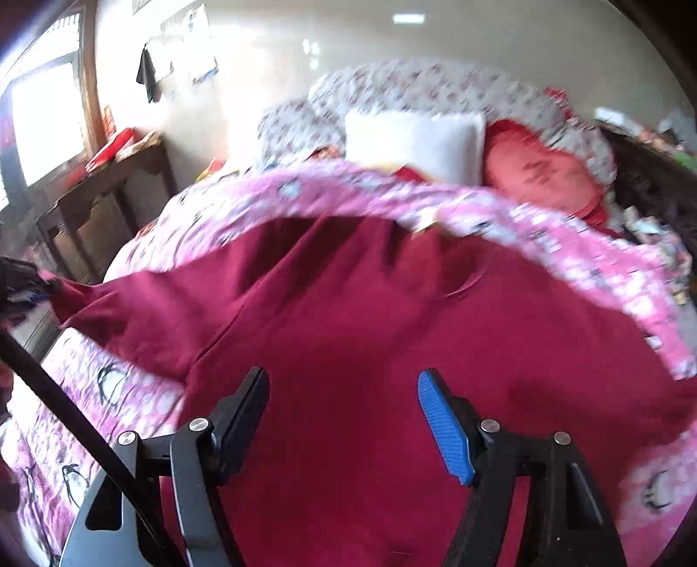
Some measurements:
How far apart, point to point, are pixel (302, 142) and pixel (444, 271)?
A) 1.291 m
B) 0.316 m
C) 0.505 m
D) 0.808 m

D)

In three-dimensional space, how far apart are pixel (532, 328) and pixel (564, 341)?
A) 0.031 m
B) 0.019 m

A)

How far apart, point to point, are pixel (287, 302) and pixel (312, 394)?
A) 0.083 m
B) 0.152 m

A)

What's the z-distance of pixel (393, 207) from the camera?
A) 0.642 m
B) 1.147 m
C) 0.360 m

C)

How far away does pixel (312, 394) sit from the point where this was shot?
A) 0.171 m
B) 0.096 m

A)

